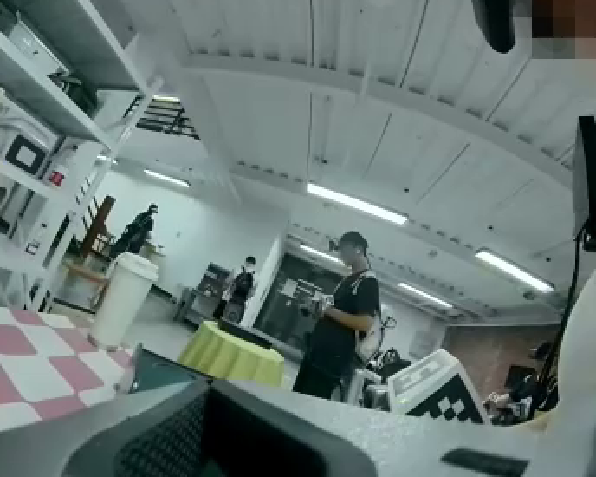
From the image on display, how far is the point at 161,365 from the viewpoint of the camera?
1.048ft

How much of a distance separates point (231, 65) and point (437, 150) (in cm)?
209.3

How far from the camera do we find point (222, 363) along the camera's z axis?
54.09 inches

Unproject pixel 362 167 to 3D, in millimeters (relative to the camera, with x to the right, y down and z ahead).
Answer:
(807, -852, 3294)

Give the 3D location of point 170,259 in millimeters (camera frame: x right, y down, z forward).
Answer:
(-2304, 382, 4396)

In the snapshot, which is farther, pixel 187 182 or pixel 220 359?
pixel 187 182

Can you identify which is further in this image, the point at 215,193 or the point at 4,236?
the point at 215,193

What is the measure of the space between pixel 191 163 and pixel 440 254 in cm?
455.3

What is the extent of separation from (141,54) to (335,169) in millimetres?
2601

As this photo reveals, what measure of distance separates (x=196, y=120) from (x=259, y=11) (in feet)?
4.99

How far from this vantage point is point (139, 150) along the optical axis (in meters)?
4.42

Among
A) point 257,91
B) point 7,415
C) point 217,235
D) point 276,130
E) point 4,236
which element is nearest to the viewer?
point 7,415

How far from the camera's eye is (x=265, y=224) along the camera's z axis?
15.075ft

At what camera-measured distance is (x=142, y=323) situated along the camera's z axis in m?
2.86

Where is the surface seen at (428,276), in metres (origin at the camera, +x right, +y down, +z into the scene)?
(2.555, 0.702, 5.195)

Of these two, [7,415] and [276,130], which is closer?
[7,415]

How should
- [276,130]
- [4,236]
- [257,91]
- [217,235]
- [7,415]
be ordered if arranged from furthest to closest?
[217,235]
[276,130]
[257,91]
[4,236]
[7,415]

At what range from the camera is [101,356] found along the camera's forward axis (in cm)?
35.1

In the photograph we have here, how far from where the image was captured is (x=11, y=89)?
29.58 inches

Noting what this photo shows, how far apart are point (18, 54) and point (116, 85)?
83.4 cm

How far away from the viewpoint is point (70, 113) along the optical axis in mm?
882

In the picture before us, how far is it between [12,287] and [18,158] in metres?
0.94

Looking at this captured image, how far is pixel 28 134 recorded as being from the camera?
2.573 feet
